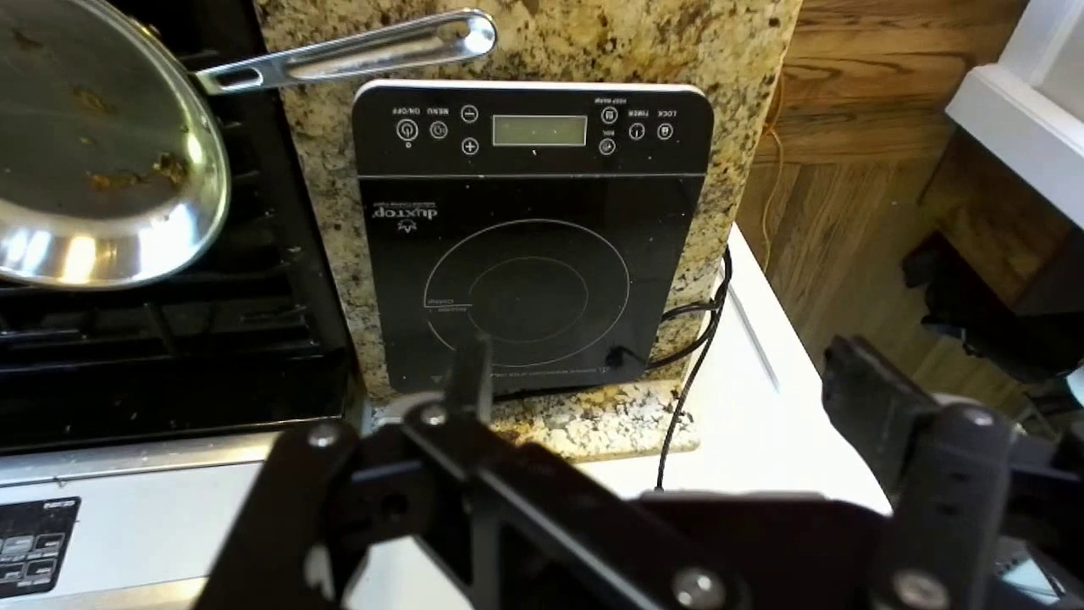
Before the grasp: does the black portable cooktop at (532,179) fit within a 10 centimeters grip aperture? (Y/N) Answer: N
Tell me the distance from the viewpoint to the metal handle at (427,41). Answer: Close to 36.6 centimeters.
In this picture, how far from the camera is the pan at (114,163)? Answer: Roughly 48.4 centimeters.
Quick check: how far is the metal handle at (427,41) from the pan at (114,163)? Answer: Estimated: 29.4 centimeters.
